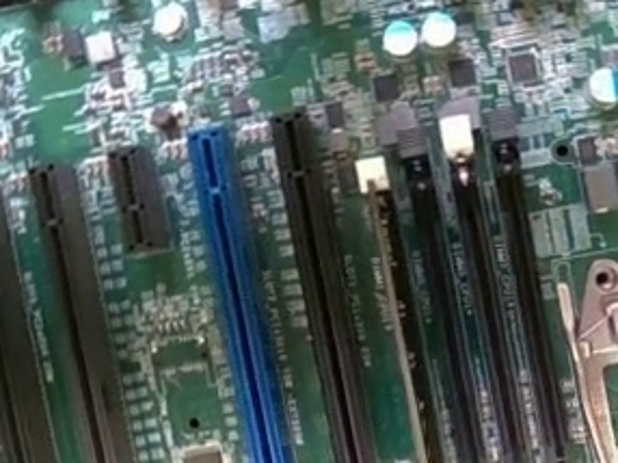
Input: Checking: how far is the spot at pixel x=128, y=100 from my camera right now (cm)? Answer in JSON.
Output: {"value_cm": 22.1}
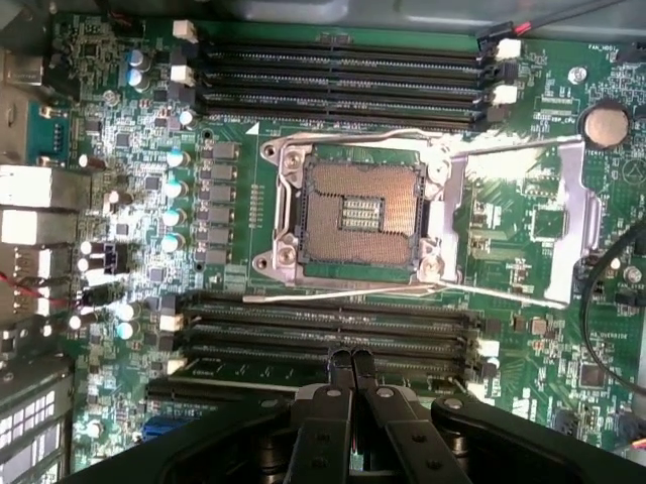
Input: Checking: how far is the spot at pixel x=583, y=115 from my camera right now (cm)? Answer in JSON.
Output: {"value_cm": 18.8}
